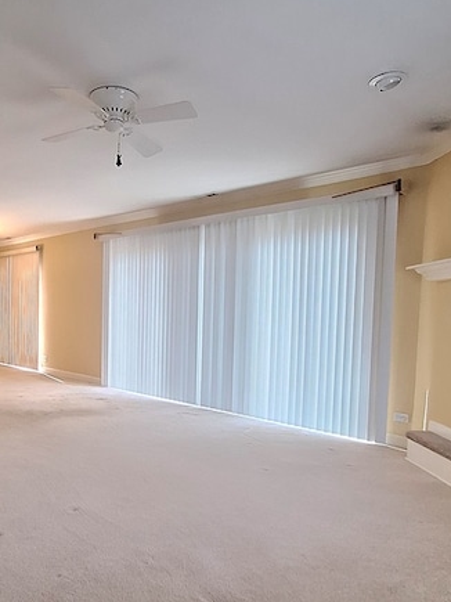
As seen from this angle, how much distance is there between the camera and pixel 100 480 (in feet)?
10.7

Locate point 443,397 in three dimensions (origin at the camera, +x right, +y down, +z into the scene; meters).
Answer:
(1.77, 0.83, 4.16)

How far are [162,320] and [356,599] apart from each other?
4.87 m

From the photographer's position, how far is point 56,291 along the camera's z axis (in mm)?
8195

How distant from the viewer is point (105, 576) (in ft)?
6.71

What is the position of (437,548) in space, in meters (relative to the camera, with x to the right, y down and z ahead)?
(1.10, 1.32, 2.58)

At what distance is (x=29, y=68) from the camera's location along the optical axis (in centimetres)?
276

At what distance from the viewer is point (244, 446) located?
4382 millimetres

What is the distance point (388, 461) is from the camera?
413cm

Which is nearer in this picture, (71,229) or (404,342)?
(404,342)

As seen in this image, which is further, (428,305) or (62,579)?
(428,305)

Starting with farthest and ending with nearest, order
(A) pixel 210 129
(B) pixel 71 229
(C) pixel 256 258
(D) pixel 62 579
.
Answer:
(B) pixel 71 229 > (C) pixel 256 258 > (A) pixel 210 129 > (D) pixel 62 579

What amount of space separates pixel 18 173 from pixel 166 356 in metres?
3.02

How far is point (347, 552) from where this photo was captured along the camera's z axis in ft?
8.05

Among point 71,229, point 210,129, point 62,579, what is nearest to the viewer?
point 62,579

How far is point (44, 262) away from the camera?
27.6 feet

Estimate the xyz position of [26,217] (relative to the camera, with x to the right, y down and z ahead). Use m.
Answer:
(-3.04, -1.23, 6.97)

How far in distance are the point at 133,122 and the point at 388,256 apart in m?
2.76

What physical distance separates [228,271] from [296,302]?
38.9 inches

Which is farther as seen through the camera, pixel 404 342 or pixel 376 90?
pixel 404 342

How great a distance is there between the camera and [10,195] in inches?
221

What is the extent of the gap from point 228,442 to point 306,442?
0.75m

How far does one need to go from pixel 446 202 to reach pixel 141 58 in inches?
111
